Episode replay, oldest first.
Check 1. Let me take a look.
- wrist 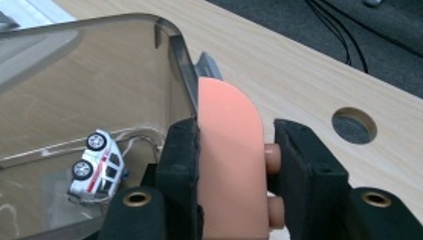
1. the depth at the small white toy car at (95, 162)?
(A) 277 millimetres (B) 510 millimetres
A
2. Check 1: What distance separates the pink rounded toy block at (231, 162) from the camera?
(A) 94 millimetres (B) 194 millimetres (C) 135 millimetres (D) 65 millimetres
A
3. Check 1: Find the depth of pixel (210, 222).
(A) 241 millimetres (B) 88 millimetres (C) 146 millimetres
B
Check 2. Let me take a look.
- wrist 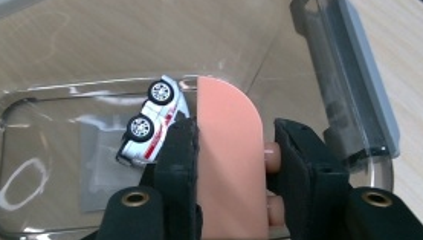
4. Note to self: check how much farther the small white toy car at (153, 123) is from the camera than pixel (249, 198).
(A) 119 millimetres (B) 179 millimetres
A
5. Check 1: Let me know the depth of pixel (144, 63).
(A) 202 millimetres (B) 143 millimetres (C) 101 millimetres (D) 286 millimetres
D
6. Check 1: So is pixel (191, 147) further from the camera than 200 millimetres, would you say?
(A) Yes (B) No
B
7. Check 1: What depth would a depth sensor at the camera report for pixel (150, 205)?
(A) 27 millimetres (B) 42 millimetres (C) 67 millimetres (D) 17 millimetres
C
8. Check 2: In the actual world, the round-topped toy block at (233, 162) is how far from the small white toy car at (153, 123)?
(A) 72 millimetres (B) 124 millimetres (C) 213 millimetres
B
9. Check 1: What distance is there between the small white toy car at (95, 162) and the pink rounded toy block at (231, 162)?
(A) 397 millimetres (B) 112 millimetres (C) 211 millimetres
C
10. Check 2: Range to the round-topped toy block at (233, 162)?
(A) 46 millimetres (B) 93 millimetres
B
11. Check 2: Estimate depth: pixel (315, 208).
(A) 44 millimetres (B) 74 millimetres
B
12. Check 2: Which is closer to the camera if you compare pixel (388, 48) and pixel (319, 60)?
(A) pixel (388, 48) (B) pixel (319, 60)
B
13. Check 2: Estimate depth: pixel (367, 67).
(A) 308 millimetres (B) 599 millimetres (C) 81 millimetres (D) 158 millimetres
D
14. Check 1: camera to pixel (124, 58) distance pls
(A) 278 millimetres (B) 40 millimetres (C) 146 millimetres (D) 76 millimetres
A
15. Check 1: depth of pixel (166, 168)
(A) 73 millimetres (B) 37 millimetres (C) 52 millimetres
A
